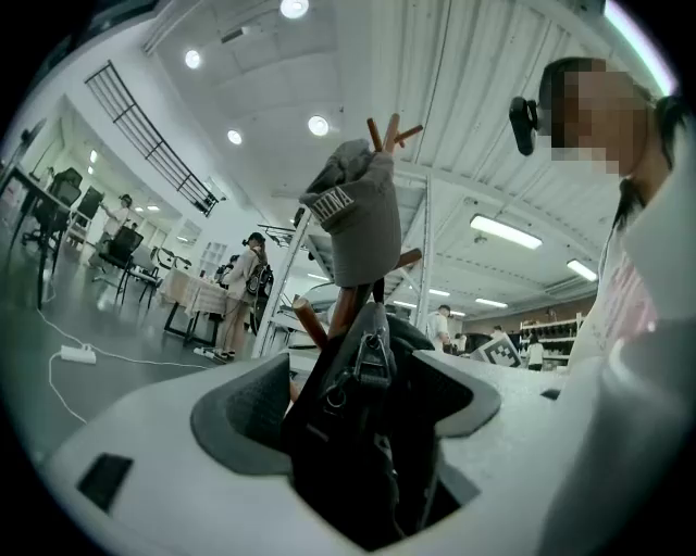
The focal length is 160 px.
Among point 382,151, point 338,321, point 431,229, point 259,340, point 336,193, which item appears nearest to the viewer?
point 336,193

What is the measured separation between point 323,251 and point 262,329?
21.84 inches

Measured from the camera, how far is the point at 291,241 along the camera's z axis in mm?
699

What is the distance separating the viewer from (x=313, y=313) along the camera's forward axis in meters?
0.159

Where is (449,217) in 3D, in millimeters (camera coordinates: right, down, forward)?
(1525, -873, 2231)

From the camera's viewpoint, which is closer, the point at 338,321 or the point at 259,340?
the point at 338,321

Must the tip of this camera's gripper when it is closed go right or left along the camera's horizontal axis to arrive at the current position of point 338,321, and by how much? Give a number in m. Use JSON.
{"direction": "left", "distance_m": 0.024}

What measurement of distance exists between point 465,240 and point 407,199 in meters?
2.368

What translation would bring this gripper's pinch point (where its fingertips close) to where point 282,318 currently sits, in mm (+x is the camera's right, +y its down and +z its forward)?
(-289, 130, 522)

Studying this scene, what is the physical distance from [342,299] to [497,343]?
0.848 feet

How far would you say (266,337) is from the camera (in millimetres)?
592

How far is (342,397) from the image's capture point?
0.276 ft

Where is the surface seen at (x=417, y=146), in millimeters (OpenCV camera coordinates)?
(709, -1373, 1415)

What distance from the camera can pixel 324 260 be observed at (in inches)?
43.61

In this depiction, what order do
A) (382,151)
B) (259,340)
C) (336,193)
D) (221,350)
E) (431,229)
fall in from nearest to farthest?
(336,193) → (382,151) → (259,340) → (431,229) → (221,350)

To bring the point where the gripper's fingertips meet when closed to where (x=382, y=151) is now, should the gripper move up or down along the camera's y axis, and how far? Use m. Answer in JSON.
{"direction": "up", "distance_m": 0.315}

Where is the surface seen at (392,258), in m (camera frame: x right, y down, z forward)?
(0.053, -0.020, 0.206)

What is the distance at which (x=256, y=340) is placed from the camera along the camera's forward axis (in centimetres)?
56.4

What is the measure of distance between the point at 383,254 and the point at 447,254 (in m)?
3.611

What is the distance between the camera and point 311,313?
156 millimetres

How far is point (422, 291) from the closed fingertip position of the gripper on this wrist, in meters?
0.565

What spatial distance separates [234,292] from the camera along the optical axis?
1524 mm

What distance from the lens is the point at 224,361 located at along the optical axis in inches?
52.86

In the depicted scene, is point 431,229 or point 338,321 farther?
point 431,229

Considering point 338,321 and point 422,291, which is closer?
point 338,321

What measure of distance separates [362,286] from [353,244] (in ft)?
0.182
